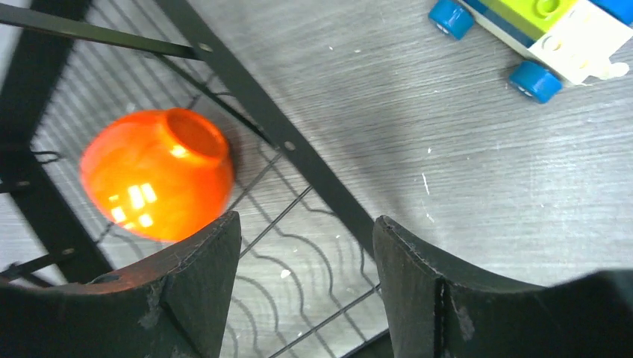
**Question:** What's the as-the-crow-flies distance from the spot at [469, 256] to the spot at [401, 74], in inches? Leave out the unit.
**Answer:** 5.6

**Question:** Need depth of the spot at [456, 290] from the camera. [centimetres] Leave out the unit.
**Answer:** 6.5

